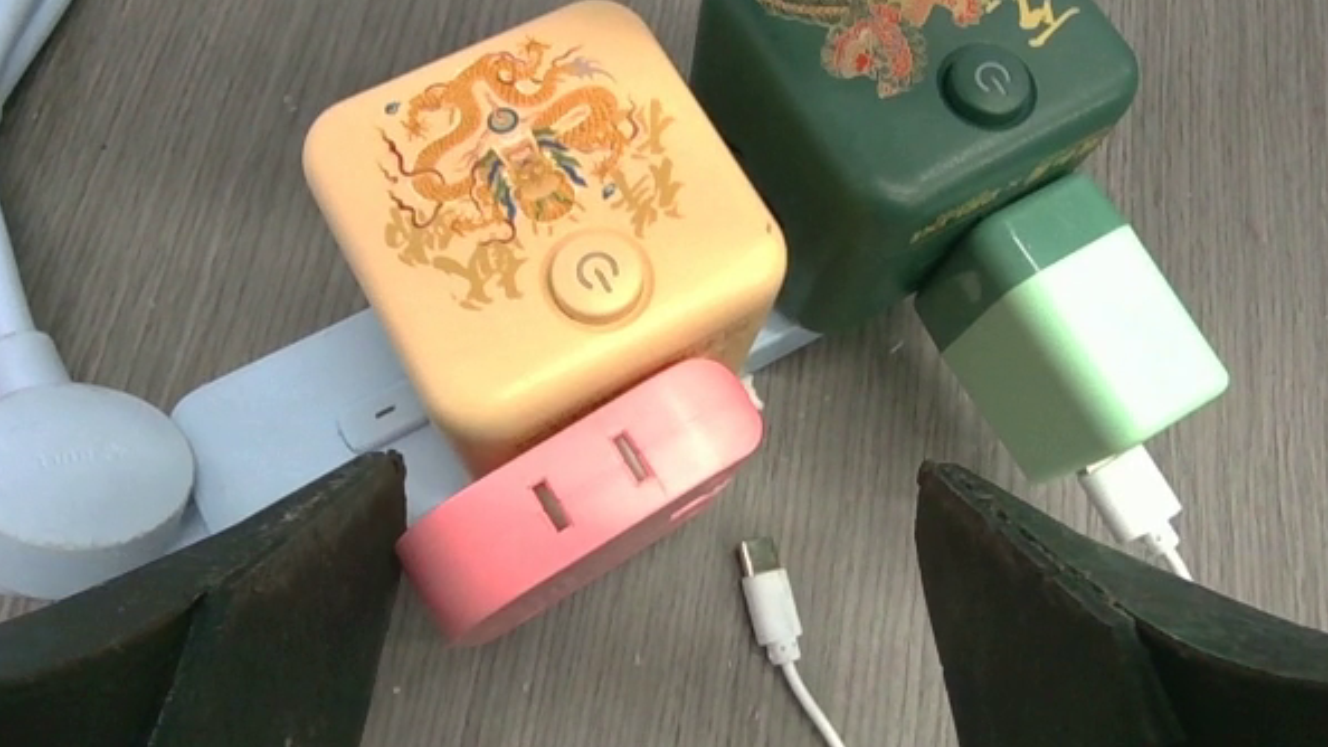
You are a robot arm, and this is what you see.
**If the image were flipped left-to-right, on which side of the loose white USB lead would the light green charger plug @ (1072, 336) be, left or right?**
Left.

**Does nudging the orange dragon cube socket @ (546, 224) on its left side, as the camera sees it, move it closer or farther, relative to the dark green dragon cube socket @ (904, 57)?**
Closer.

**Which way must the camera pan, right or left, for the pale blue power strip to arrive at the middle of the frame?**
Left.

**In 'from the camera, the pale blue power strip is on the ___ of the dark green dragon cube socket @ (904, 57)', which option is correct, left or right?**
Left.

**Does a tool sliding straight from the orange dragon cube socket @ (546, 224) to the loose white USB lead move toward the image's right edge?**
Yes.

